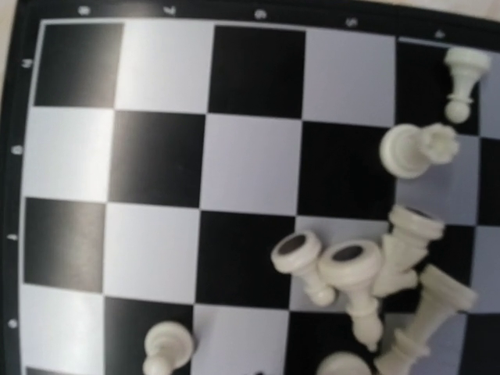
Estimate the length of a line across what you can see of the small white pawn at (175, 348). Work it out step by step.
True size ≈ 1.6 cm
Edge pixels: (144, 348), (193, 348)
Size in pixels = 193 - 144 = 49 px
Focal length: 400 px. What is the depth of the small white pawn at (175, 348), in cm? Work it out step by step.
Distance = focal length · true size / size in pixels = 400 · 1.6 / 49 = 13.1 cm
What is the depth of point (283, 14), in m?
0.13
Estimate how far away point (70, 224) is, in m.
0.13
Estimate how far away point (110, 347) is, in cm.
12.9
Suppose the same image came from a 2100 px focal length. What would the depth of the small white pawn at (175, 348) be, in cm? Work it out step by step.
Distance = focal length · true size / size in pixels = 2100 · 1.6 / 49 = 68.6 cm
